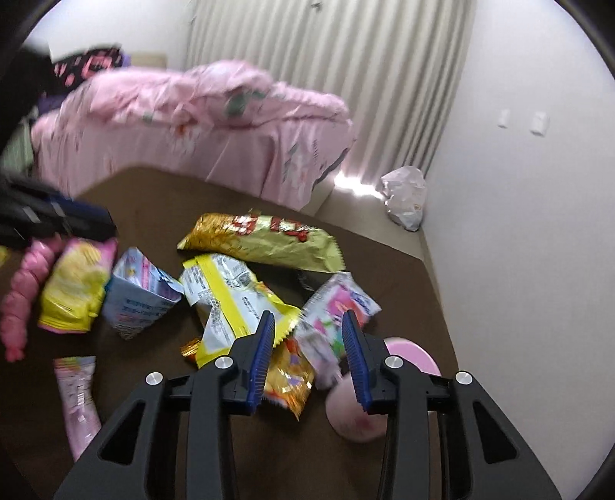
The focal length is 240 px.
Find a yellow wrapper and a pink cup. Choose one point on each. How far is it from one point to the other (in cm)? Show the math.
Yellow wrapper: pixel (265, 238), depth ~ 20.9 cm
Pink cup: pixel (349, 420), depth ~ 11.9 cm
Offset across the image ~ 13.3 cm
Depth offset = 20.9 - 11.9 = 9.0 cm
Straight-line distance = sqrt(offset across the image**2 + depth offset**2) = sqrt(13.3**2 + 9.0**2) = 16.1 cm
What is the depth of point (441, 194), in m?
1.39
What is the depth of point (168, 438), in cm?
4.7
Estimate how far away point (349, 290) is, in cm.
19.7
